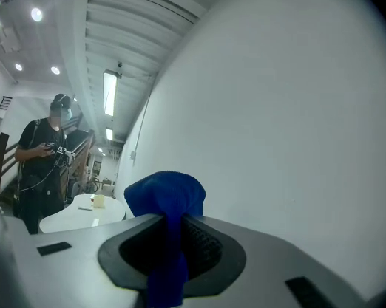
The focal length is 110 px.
the cloth seen at (165, 189) depth from viewpoint ... 10.5 cm.
the spot at pixel (254, 140) depth from viewpoint ... 17.7 cm.
the spot at pixel (149, 204) depth from viewpoint ... 10.2 cm.
